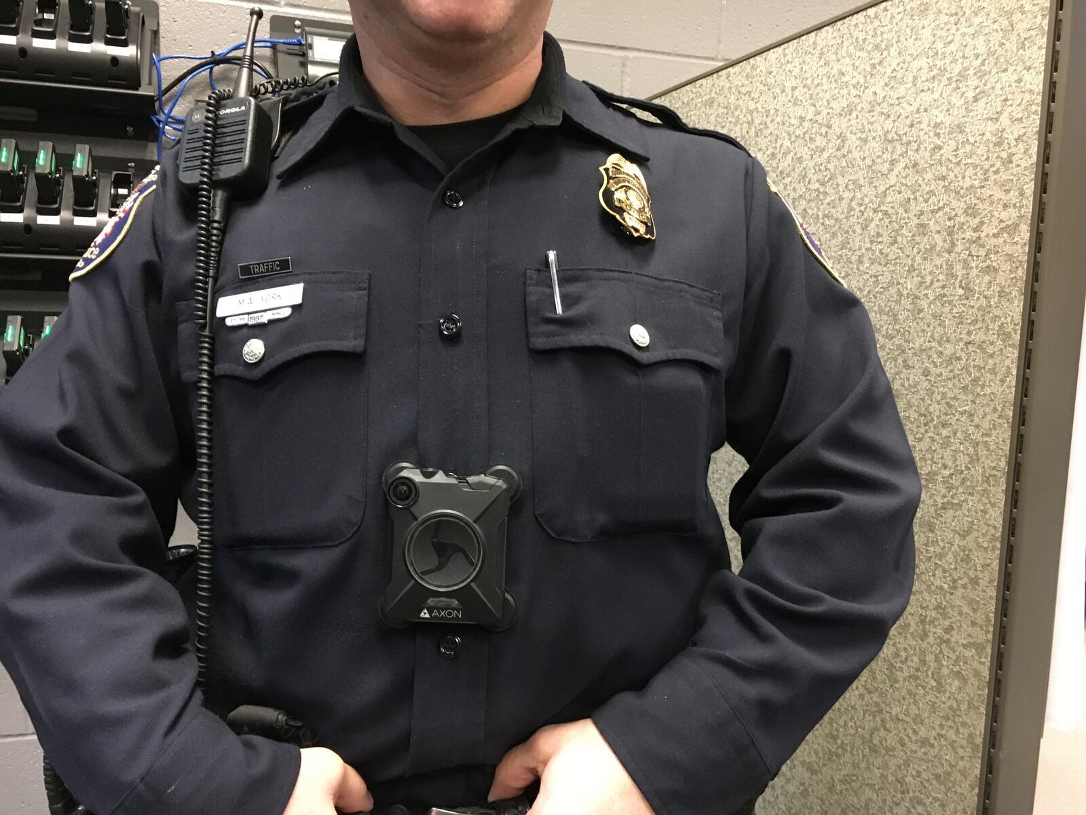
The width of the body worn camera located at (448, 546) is 6.2 cm.
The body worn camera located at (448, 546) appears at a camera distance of 52.6 cm.
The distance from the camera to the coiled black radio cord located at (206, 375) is 54.7 cm.
